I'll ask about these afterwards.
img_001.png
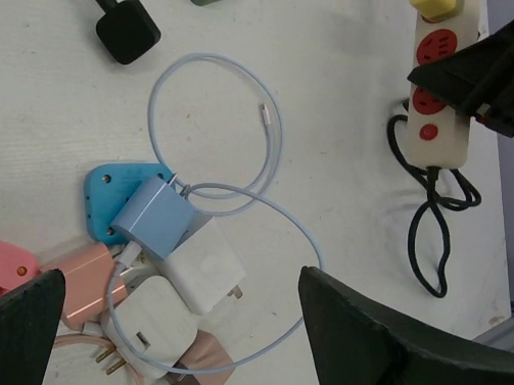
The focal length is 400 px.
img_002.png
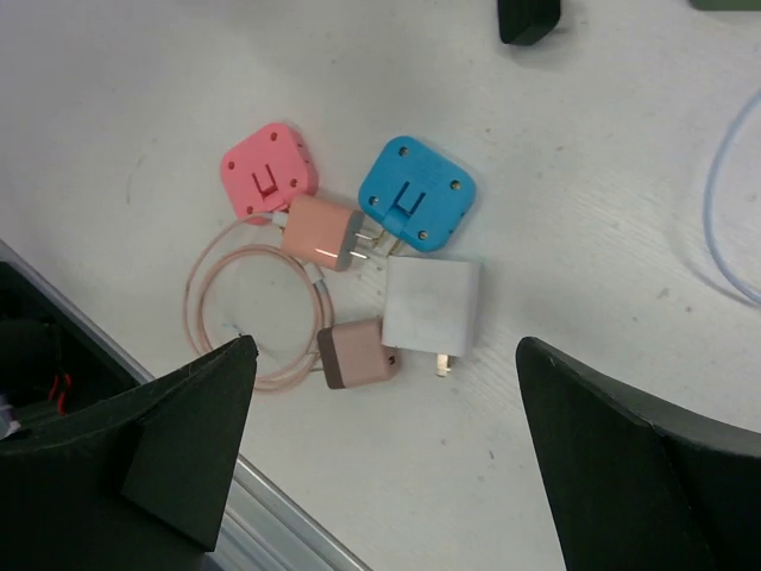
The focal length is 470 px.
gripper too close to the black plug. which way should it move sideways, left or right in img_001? Right.
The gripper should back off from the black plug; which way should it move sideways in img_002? Left.
